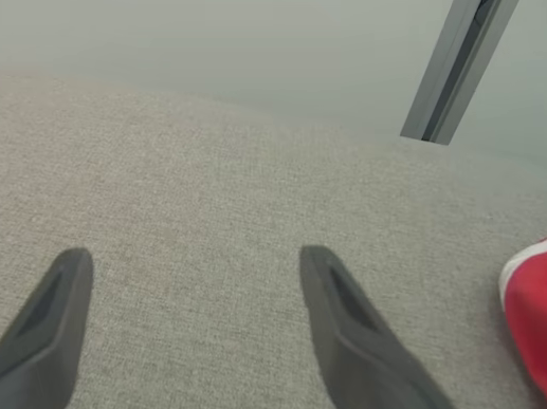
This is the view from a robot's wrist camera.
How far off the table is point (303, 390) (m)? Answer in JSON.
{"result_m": 0.000}
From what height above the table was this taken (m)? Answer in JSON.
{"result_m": 0.174}
